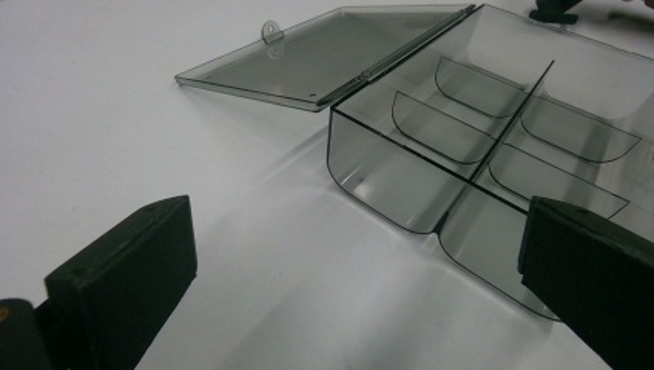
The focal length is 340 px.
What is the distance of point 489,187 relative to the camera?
17.8 cm

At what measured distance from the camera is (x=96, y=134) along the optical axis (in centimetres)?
18.6

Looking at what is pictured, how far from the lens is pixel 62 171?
167 millimetres

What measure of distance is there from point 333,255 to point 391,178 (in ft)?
0.138

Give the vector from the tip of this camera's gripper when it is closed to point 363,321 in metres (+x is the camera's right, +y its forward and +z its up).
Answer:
(0.004, 0.017, -0.046)

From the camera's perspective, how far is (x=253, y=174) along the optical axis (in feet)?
0.575

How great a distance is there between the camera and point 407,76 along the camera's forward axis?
19.4cm

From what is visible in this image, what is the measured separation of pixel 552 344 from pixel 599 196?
0.316 ft

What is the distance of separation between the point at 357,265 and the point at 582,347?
0.093 metres

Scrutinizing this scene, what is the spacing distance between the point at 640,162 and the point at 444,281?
0.168 meters

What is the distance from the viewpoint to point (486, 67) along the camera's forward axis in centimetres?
26.4

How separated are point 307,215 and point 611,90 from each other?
22.0 cm

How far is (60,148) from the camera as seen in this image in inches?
6.95

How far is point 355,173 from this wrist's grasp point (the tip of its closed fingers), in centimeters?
4.6

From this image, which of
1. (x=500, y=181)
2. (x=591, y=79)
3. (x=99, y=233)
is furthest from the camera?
(x=591, y=79)

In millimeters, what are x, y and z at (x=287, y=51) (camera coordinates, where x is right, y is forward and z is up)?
(-31, 264, 106)

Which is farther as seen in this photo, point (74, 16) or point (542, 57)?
point (74, 16)

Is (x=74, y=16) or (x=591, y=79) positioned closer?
(x=591, y=79)

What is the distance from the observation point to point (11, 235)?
14.2cm

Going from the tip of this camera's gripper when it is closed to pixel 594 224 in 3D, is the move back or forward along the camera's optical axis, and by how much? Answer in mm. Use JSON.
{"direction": "back", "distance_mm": 43}

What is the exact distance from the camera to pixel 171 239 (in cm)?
7.7

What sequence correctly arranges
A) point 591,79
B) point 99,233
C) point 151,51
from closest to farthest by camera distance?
point 99,233
point 591,79
point 151,51

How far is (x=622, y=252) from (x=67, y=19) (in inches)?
14.46

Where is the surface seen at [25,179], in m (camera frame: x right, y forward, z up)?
(-0.147, 0.161, 0.003)

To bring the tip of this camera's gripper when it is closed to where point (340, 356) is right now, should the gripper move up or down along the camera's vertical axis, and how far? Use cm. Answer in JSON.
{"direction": "down", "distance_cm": 5.5}

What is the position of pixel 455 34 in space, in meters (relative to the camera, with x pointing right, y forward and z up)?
(0.086, 0.222, 0.101)

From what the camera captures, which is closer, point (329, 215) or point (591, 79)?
point (329, 215)
